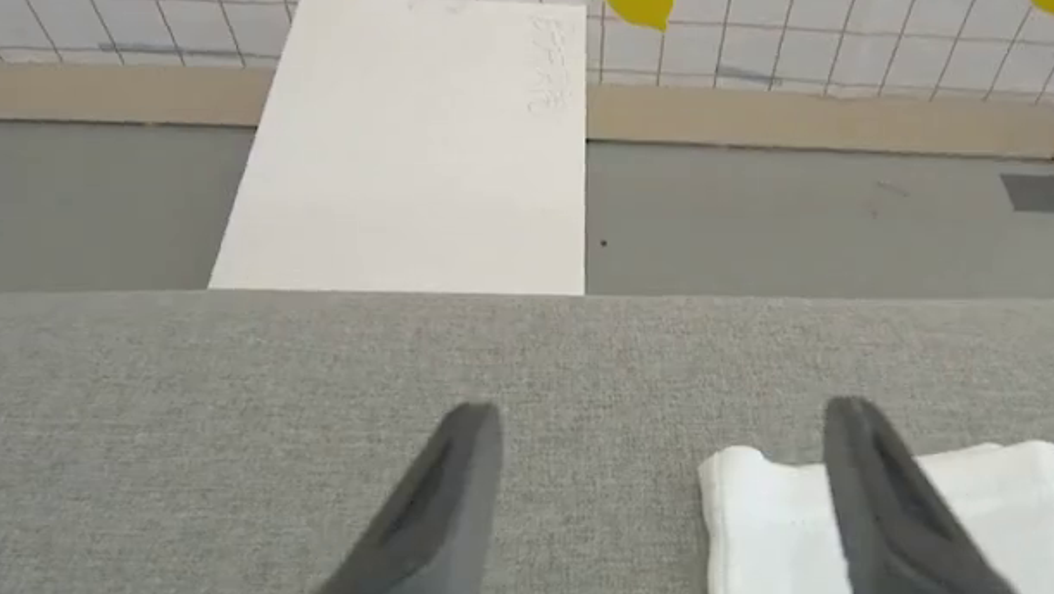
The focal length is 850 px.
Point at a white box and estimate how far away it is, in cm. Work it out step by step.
Position in the image: (409, 151)
Edge pixels: (255, 139), (584, 145)
Span in the image = √((584 - 255)² + (145 - 139)²) = 329 px
Actual span ≈ 22.4 cm
Depth = focal length × actual span / span in the image = 850 × 22.4 / 329 = 57.9 cm
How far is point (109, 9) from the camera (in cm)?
66.6
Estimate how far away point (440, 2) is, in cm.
66.8
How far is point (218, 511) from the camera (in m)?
0.21
